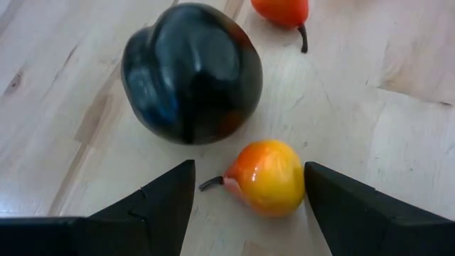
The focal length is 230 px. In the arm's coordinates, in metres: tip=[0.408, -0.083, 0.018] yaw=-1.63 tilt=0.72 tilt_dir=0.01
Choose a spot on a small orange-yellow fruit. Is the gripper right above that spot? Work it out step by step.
Small orange-yellow fruit: at (266, 176)
Spot straight below the gripper: (250, 170)
Error right in the picture ≈ 0.005 m
Error up in the picture ≈ -0.007 m
Picture right, in the arm's axes = (cos(yaw), sin(yaw)) = (cos(-1.63), sin(-1.63)) = (-0.059, -0.998)
Picture up, in the arm's axes = (-sin(yaw), cos(yaw)) = (0.998, -0.059)
Move = error right × picture right + error up × picture up = 0.005 × (-0.059, -0.998) + (-0.007) × (0.998, -0.059) = (-0.007, -0.005) m
Target = tip + move = (0.408, -0.083) + (-0.007, -0.005) = (0.401, -0.088) m
Length of the move = √((-0.007)² + (-0.005)²) = 0.009 m
Lined up (within 0.02 m)? 0.009 < 0.02, so yes
